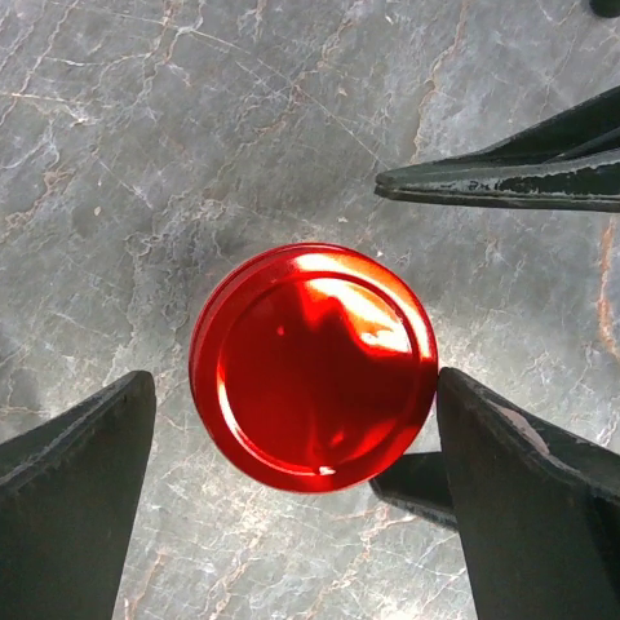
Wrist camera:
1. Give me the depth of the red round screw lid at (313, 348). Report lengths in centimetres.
14.0 centimetres
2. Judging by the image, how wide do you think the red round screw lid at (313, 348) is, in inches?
2.5 inches
